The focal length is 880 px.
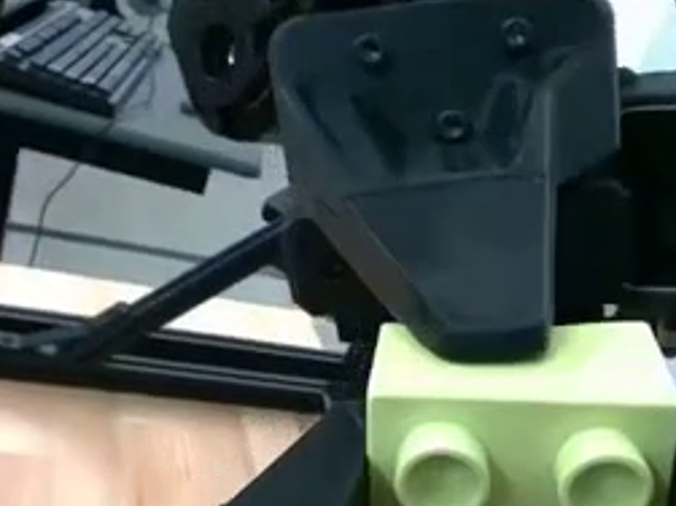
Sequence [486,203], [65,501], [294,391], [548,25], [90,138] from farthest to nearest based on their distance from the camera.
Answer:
[90,138] > [294,391] > [65,501] > [548,25] > [486,203]

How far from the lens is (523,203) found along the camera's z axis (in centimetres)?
11.3

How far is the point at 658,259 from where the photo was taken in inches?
7.49

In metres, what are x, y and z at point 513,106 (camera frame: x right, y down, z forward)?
(0.027, -0.023, 0.135)

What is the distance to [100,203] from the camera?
2.806 metres

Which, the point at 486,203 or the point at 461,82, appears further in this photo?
the point at 461,82

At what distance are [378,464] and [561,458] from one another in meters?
0.019

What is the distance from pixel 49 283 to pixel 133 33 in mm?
718

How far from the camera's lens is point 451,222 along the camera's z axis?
11.1 centimetres

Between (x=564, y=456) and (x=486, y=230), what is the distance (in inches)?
1.30

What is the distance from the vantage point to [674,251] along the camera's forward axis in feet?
0.617

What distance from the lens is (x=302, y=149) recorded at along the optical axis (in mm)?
135

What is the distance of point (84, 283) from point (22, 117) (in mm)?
317

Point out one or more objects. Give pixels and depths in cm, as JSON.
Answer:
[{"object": "light green brick", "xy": [521, 491], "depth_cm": 8.8}]

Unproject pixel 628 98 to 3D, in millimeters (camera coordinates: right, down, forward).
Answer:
(62, -33, 183)

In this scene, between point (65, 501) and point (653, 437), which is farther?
point (65, 501)

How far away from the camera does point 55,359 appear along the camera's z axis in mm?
634

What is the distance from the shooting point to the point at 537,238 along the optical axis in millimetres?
105
